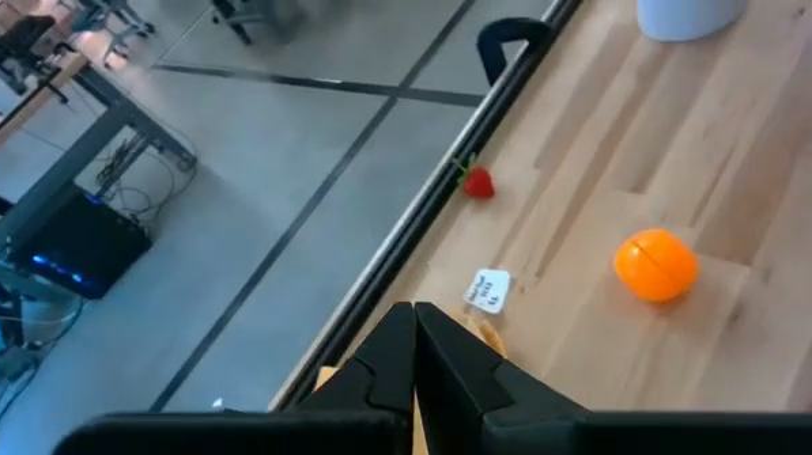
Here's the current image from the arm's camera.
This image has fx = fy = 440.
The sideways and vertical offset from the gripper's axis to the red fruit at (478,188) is 9.3 centimetres to the right and 4.4 centimetres down.
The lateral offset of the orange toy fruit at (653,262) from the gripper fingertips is 19.0 centimetres to the right.
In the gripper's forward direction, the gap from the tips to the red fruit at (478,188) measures 36.7 centimetres.
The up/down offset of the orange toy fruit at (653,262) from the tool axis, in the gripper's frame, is 6.4 centimetres down.
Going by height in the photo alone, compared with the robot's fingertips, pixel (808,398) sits lower.
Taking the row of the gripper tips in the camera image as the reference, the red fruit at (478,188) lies above it.
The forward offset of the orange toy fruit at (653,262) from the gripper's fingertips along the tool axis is 20.2 centimetres.
